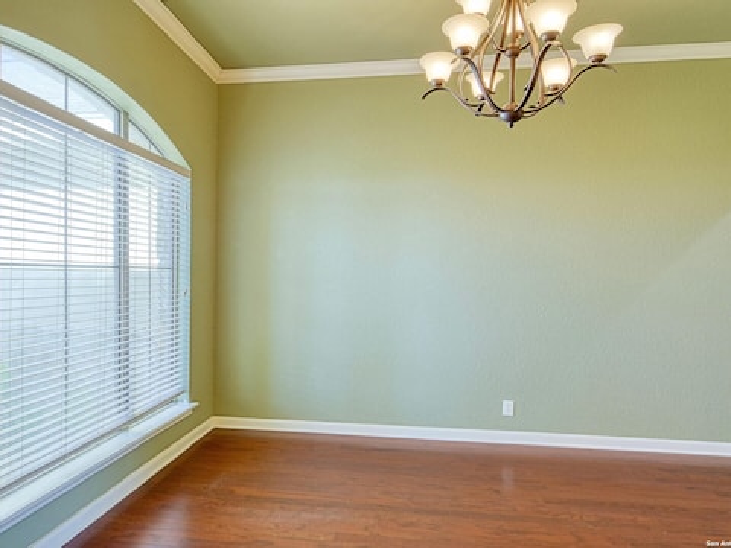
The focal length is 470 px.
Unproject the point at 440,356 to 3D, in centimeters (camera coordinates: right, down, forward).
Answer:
(58, 65, 374)

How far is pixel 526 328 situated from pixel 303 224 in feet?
6.27

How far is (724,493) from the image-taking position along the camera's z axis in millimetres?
2987

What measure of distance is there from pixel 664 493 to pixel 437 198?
7.84ft

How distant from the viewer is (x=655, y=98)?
3.62m

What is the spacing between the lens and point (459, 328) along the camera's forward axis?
147 inches

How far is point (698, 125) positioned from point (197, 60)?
12.1 feet

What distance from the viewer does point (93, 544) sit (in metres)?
2.21

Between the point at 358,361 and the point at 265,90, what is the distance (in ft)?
7.70

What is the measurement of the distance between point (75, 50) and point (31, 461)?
6.34ft

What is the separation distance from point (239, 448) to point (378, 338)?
1.34 meters

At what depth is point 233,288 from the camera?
3860 mm

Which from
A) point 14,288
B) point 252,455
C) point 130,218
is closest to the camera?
point 14,288

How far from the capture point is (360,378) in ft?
12.5

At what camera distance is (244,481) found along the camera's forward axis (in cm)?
292

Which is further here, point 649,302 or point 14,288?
point 649,302

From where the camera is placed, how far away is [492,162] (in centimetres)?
370

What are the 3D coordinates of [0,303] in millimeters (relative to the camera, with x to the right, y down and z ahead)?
(-1529, 125, 1856)

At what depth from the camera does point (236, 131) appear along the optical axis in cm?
384

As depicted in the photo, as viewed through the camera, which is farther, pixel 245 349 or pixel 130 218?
pixel 245 349

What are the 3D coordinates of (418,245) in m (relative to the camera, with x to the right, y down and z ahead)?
(0.40, -0.22, 3.74)

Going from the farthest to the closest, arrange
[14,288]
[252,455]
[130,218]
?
[252,455] > [130,218] > [14,288]

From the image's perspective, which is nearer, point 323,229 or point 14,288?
point 14,288
